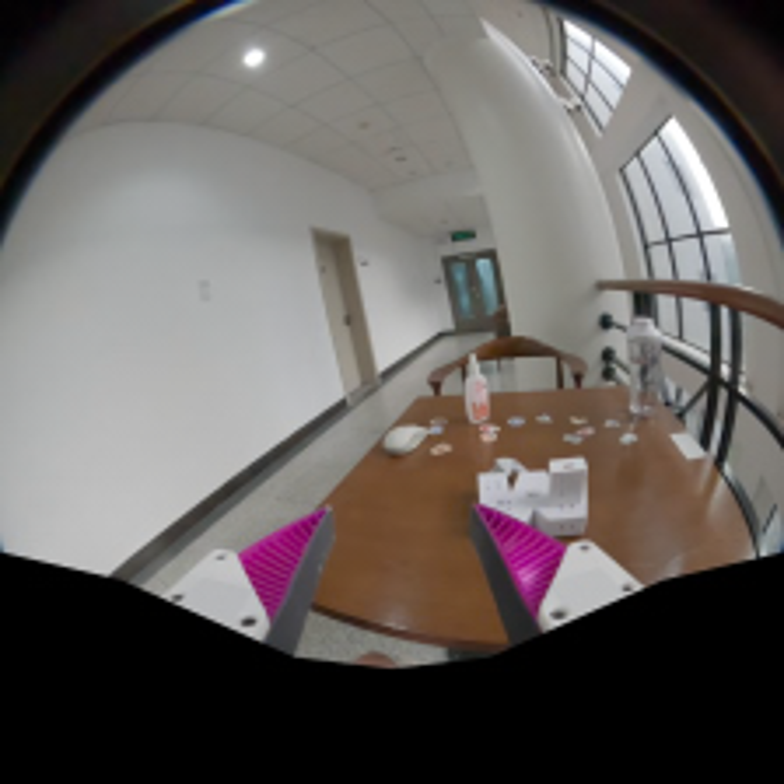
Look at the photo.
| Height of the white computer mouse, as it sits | 3.5cm |
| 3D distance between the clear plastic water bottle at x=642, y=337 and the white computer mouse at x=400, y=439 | 53.3cm |
